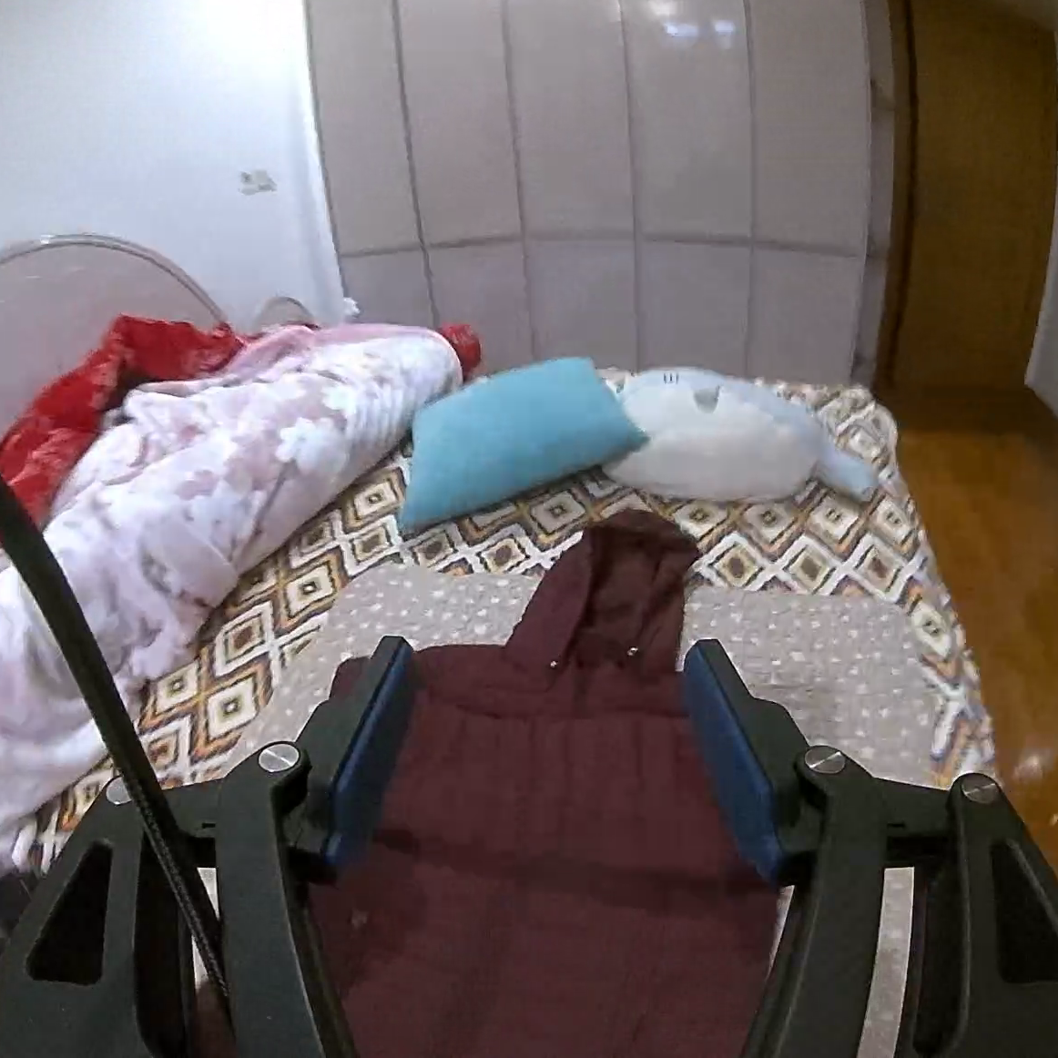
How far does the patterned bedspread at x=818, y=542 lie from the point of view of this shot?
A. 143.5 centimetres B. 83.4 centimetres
B
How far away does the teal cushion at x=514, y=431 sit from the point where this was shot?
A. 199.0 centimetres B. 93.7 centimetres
B
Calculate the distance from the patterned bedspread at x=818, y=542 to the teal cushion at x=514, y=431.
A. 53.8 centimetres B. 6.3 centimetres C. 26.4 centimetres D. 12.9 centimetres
A
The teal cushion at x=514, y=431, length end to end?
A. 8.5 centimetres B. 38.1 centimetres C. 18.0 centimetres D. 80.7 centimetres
B
